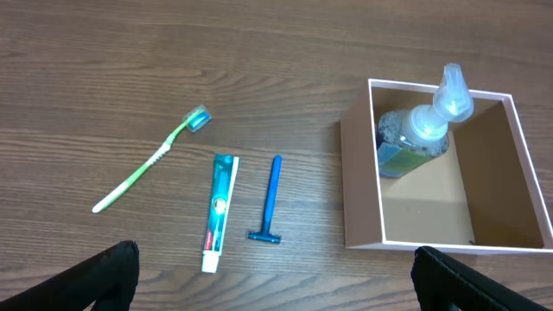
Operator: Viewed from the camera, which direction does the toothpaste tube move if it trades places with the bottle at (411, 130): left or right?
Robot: right
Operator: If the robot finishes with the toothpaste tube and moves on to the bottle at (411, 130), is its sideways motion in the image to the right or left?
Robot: right
